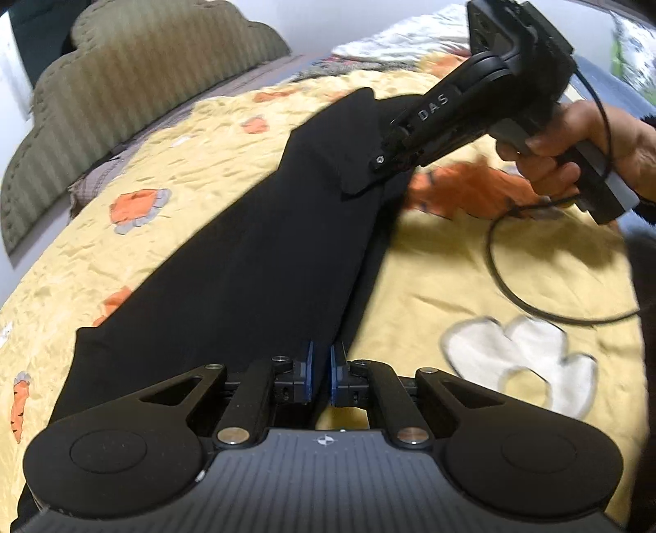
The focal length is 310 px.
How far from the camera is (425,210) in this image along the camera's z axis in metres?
0.243

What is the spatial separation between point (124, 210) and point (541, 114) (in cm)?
54.4

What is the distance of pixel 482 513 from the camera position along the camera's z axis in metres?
0.036

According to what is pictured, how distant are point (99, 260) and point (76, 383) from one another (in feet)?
0.732

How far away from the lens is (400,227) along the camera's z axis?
9.27 inches

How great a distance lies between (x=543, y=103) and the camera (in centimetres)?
12.5

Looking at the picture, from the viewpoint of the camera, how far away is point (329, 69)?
87.7cm

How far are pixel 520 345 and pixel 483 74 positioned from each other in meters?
0.150

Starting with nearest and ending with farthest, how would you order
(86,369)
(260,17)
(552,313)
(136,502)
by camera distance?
(136,502)
(552,313)
(86,369)
(260,17)

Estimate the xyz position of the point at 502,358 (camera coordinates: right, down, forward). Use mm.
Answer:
(99, 47, 146)

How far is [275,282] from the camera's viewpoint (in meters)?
0.206

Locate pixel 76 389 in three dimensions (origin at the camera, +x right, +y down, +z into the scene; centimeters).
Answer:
(-19.1, 8.8, 16.5)

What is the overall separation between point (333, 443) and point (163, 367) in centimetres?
15.8

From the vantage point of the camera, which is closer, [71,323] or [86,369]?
[86,369]

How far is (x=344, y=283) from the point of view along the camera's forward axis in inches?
7.68

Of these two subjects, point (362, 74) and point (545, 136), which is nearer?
point (545, 136)

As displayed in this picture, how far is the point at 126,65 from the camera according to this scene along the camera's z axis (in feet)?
3.009
